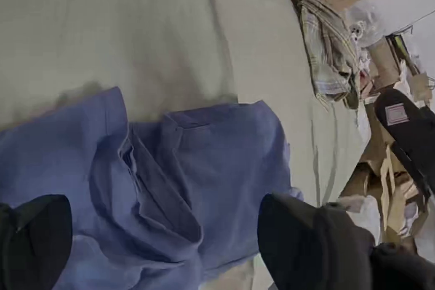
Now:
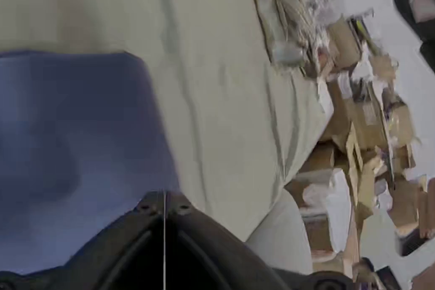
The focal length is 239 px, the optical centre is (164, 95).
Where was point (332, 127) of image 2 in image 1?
[368, 152]
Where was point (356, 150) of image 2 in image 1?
[389, 175]
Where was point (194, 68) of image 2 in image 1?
hidden
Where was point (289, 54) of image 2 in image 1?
[333, 86]
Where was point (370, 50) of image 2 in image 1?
[409, 69]
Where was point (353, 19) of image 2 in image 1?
[392, 36]
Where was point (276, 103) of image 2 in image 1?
[319, 139]
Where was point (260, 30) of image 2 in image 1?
[306, 62]
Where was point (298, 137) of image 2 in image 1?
[337, 171]
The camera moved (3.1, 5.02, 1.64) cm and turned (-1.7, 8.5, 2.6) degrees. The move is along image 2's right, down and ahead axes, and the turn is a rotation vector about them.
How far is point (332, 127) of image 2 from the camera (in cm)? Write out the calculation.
Match in image 1: (368, 152)
Lens distortion: too large to triangulate
Depth by eye ≈ 99.3 cm
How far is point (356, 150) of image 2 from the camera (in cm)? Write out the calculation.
Match in image 1: (389, 175)
Lens distortion: too large to triangulate
Depth by eye ≈ 116.8 cm
